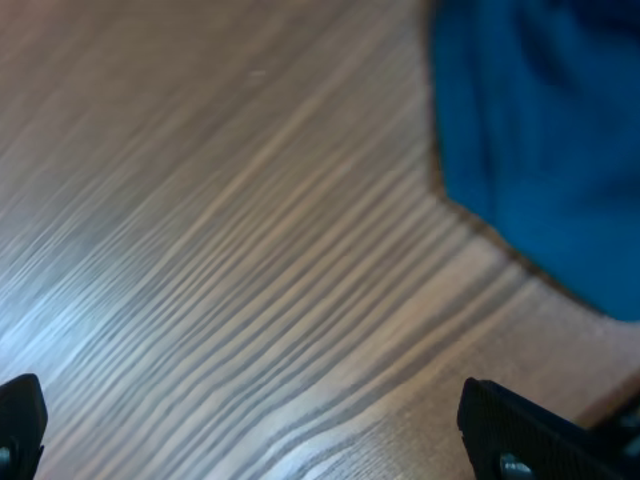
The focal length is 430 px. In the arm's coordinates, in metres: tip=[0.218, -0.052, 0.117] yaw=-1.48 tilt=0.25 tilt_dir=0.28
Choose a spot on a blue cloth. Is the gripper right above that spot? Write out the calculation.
Blue cloth: pixel (563, 74)
Spot straight below the gripper: (274, 261)
Error right in the image ≈ 0.125 m
Error up in the image ≈ 0.090 m
Image right, in the arm's axes = (cos(yaw), sin(yaw)) = (cos(-1.48), sin(-1.48)) = (0.091, -0.996)
Image up, in the arm's axes = (-sin(yaw), cos(yaw)) = (0.996, 0.091)
Move = error right × image right + error up × image up = 0.125 × (0.091, -0.996) + 0.090 × (0.996, 0.091) = (0.101, -0.116) m
Target = tip + move = (0.218, -0.052) + (0.101, -0.116) = (0.319, -0.168) m
Distance to move = √(0.101² + (-0.116)²) = 0.154 m
Lined up (within 0.02 m)? 0.154 ≥ 0.02, so no
